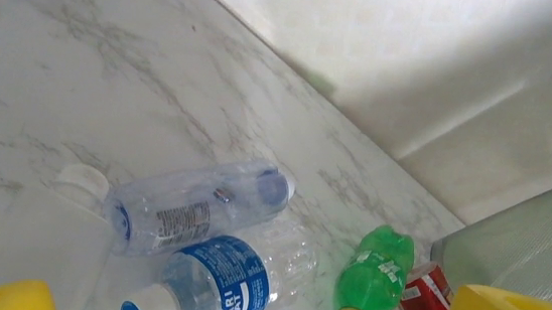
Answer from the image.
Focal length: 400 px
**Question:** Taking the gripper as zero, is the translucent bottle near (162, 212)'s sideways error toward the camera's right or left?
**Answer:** Left.

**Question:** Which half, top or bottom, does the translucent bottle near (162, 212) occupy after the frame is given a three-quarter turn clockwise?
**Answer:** Bottom.

